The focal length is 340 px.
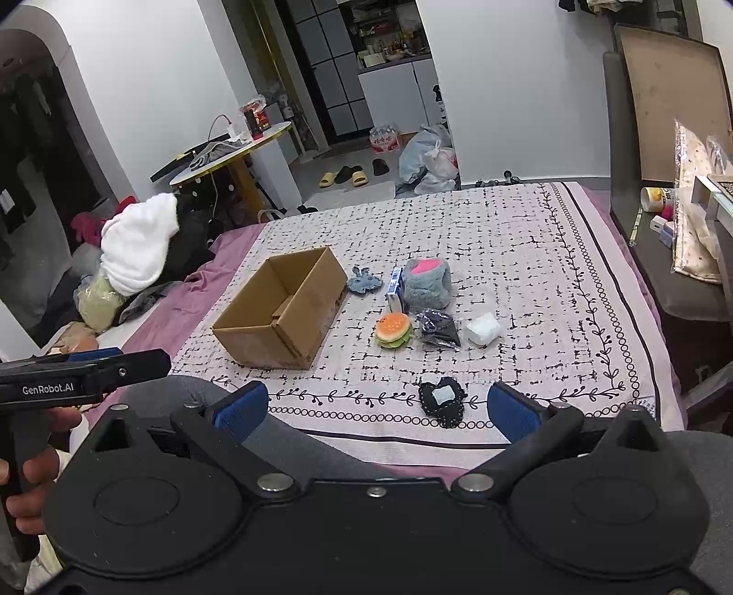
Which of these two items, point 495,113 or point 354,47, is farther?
point 354,47

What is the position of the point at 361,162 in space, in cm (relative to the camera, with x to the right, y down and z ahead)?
(-12.7, -114.9, 266.2)

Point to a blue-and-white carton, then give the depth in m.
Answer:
(395, 288), 0.526 m

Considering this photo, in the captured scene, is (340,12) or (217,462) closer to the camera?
(217,462)

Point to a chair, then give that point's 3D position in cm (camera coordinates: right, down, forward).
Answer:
(664, 256), at (56.0, -8.8, 48.4)

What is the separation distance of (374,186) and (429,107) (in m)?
1.036

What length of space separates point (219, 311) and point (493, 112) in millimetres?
1495

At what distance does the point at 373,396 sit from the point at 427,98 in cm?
273.6

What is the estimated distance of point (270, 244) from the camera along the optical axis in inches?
36.24

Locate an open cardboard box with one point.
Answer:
[284,306]

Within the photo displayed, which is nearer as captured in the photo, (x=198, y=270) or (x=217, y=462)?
(x=217, y=462)

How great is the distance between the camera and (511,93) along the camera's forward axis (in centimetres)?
132.0

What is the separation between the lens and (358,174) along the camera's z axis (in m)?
2.289

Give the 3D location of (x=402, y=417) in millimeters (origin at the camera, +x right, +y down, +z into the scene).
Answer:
(32, 143, 407)

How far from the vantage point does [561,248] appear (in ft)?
1.835

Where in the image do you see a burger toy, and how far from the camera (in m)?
[394,331], 0.479 m

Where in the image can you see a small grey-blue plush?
[363, 280]

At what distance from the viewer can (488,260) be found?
600mm

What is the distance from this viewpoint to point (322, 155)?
322.1cm

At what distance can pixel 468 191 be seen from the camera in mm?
801

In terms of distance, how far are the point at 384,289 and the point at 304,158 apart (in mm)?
3091

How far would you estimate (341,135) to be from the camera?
3.387m
